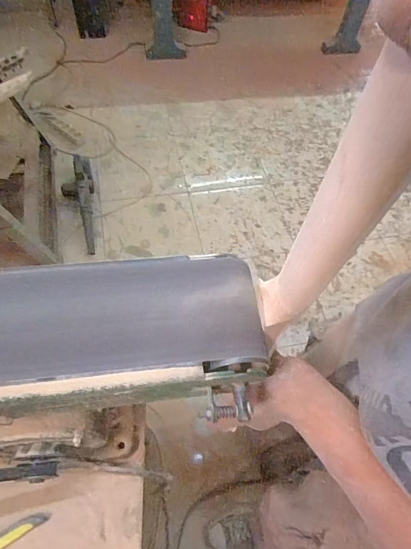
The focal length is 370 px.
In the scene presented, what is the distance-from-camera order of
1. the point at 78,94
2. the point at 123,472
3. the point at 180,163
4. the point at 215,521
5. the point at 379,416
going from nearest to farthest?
the point at 379,416, the point at 123,472, the point at 215,521, the point at 180,163, the point at 78,94

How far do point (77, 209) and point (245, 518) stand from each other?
1.249m

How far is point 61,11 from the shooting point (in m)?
2.260

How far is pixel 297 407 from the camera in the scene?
14.11 inches

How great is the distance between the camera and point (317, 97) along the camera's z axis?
2.082 metres

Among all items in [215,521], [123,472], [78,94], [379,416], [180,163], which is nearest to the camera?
[379,416]

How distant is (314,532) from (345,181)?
0.516 m

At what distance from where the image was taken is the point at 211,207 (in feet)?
5.389

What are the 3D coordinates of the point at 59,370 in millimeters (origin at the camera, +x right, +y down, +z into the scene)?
(-116, 76, 292)

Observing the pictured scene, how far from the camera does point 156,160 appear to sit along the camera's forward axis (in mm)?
1765

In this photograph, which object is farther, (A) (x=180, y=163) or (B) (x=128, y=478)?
(A) (x=180, y=163)

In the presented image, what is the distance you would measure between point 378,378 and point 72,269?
0.291 m

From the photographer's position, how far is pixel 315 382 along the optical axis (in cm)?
37.6

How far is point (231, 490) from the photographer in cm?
110.5

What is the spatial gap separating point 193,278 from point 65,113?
1833 millimetres

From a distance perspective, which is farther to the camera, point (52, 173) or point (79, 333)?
point (52, 173)

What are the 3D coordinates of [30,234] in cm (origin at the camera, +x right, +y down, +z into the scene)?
(-60.7, -13.8, 127.6)

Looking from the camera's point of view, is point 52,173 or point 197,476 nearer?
point 197,476

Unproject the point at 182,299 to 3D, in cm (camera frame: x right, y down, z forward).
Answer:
(-2.1, 2.2, 32.8)

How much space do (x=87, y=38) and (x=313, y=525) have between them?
2.666 meters

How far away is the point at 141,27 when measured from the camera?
7.075 feet

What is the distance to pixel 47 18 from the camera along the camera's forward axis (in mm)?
2237

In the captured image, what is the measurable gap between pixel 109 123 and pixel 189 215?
71.6 centimetres
